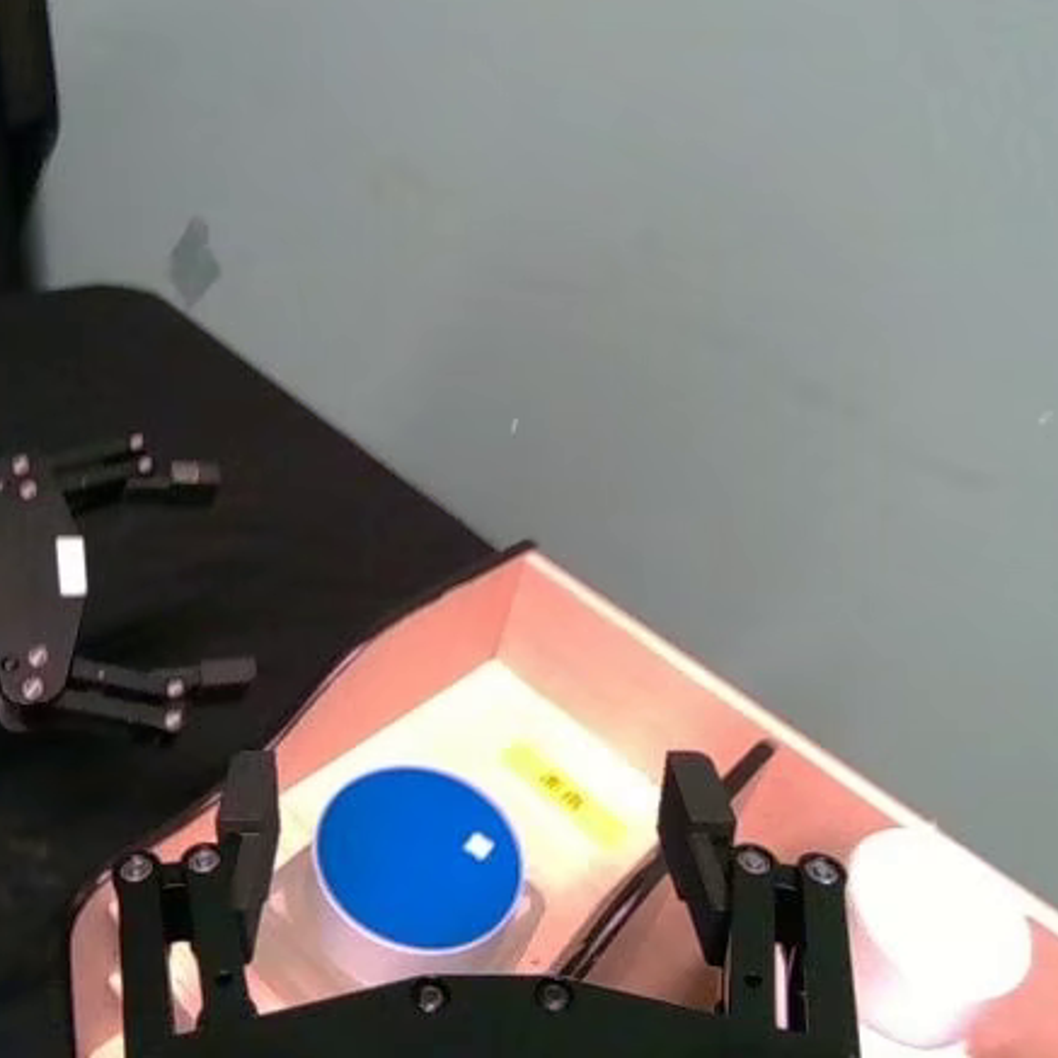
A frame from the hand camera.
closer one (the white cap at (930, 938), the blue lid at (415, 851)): white cap
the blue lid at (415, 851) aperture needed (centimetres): 5.0
